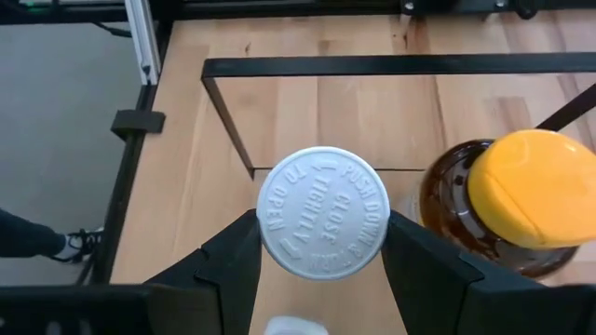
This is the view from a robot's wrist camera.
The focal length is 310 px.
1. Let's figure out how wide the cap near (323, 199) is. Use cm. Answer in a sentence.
The width across the cap near (323, 199) works out to 4.3 cm.
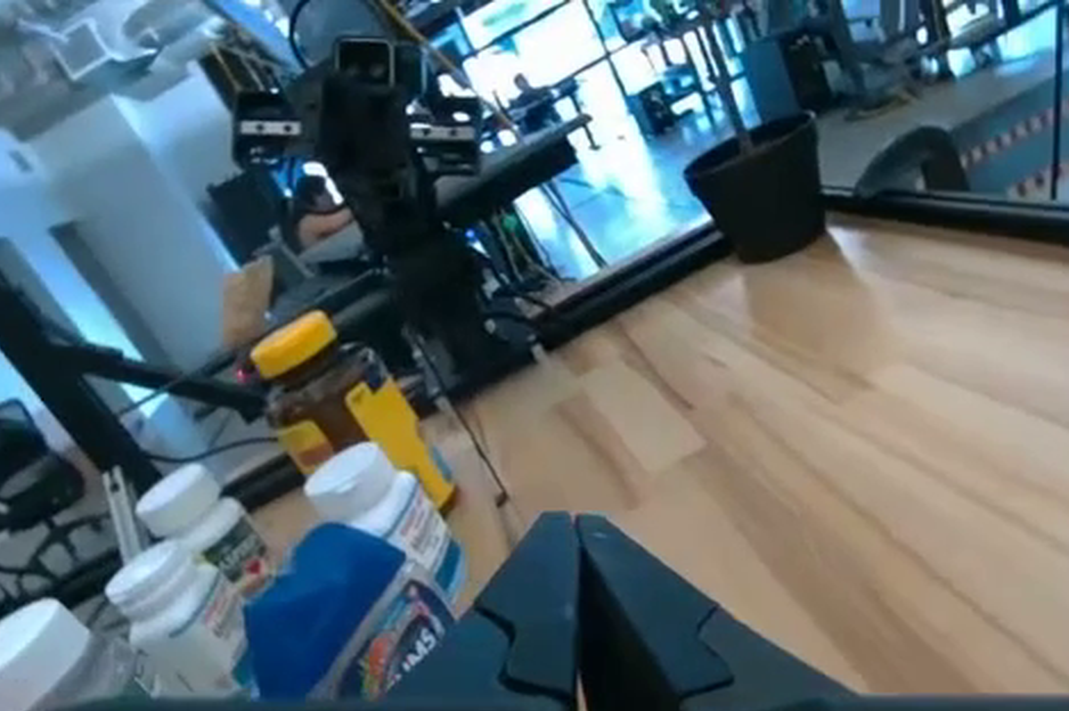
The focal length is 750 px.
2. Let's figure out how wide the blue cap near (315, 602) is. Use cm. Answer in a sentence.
The width across the blue cap near (315, 602) works out to 3.3 cm.
